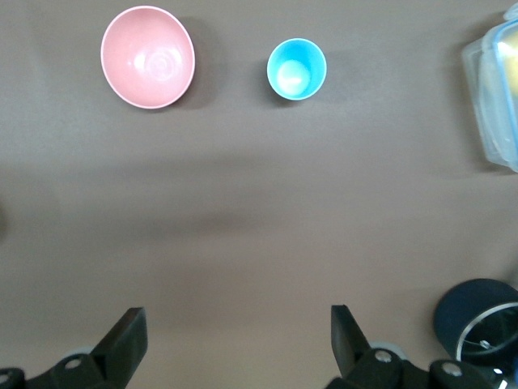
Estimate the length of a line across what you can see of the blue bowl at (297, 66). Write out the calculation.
Actual size ≈ 8.4 cm
Opposite edges: (267, 69), (326, 69)
Size in pixels = 326 - 267 = 59 px
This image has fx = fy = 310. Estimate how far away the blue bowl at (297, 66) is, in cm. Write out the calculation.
Depth = focal length · actual size / size in pixels = 310 · 8.4 / 59 = 44.1 cm
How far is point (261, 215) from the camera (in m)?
0.540
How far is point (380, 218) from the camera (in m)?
0.531
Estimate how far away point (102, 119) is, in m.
0.515
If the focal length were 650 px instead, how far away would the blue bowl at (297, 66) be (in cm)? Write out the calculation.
Depth = focal length · actual size / size in pixels = 650 · 8.4 / 59 = 92.5 cm
